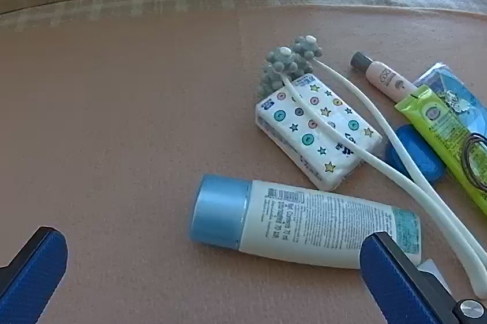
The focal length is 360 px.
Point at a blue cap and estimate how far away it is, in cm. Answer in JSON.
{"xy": [220, 207], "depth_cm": 19.3}
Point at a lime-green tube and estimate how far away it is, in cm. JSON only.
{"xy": [429, 114], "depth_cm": 23.2}
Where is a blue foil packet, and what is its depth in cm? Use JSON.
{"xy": [438, 78], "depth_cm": 27.6}
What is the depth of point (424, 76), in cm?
28.0
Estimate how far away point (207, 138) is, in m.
0.26
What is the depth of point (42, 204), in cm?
22.9
